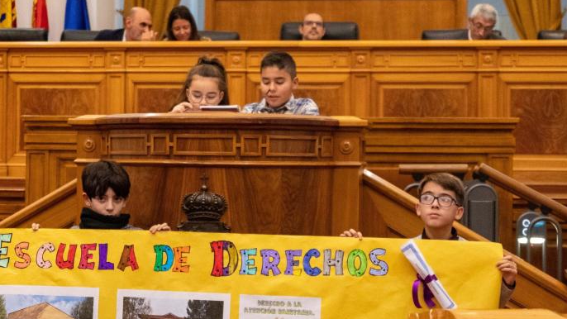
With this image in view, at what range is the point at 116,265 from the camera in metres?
4.04

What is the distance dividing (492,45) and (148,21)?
256cm

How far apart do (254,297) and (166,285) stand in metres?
0.30

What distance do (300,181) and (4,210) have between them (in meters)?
3.31

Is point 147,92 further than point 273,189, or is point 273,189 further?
point 147,92

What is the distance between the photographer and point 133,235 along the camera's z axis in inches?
159

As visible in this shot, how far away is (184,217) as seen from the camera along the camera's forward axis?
4.88m

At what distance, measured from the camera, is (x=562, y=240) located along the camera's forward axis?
22.2 feet

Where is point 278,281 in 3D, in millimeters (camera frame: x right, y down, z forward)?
(-19, 407, 3989)

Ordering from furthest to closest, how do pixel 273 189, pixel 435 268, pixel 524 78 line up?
pixel 524 78 → pixel 273 189 → pixel 435 268

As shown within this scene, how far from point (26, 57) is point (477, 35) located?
128 inches

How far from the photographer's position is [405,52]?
8380 mm

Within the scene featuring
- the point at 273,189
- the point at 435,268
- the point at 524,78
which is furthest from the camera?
the point at 524,78

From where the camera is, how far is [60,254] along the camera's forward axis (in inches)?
160

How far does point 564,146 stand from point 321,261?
460cm

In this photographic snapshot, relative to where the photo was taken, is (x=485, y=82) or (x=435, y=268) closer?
(x=435, y=268)

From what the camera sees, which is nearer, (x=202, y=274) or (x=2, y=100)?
(x=202, y=274)

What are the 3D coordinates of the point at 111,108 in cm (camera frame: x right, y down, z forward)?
(-123, -36, 844)

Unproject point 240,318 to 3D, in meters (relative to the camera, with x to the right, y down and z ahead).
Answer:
(-0.15, 0.53, 3.98)

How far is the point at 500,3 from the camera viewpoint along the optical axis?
1602 centimetres

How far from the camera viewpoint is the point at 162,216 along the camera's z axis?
4.92 m

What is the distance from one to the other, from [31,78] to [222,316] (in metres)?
4.89

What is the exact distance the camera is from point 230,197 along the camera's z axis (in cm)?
485
